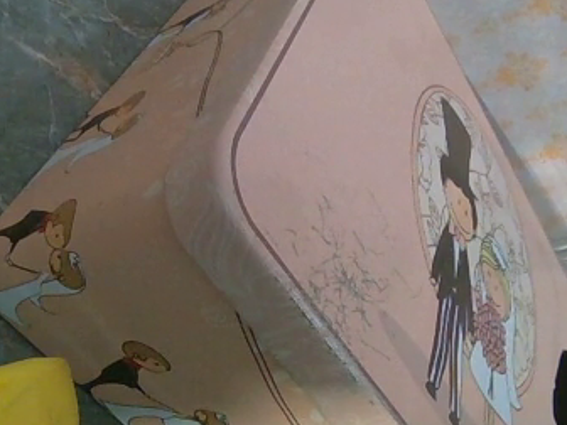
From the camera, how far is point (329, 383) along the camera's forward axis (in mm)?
150

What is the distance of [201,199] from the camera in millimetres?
126

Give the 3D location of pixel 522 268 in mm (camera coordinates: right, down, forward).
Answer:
(101, 24, 280)

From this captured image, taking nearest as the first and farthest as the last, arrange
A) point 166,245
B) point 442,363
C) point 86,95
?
point 166,245 < point 442,363 < point 86,95

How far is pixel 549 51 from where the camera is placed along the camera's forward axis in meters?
0.627

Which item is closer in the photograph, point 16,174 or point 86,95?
point 16,174

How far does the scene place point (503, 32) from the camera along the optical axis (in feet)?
2.008

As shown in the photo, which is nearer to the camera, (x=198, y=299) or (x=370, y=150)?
(x=198, y=299)

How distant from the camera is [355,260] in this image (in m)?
0.161

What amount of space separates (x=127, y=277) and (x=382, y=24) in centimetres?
12.6

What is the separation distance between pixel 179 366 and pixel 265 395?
0.072ft

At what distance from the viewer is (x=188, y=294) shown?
14.2 centimetres

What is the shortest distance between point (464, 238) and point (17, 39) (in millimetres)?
160

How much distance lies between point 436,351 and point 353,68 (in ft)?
0.275

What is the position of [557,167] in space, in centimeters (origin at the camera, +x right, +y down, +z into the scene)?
(32.8, -5.3, 77.8)

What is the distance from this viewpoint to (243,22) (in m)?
0.189

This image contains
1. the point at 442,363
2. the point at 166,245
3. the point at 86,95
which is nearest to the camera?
the point at 166,245

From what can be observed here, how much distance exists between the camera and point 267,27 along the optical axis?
0.170 m

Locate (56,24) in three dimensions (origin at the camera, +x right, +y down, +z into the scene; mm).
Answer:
(-74, -62, 214)

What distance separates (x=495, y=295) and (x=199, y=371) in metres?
0.126

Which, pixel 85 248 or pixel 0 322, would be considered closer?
pixel 85 248

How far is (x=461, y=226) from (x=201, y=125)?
122 millimetres

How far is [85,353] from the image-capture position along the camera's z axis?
0.576ft
